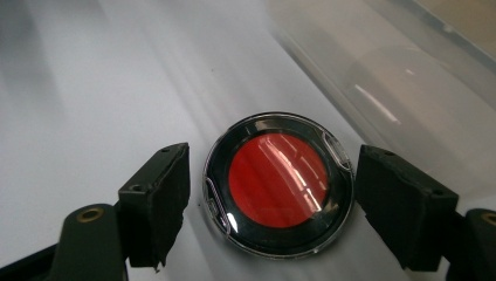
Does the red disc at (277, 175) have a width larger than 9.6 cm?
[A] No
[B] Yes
[A] No
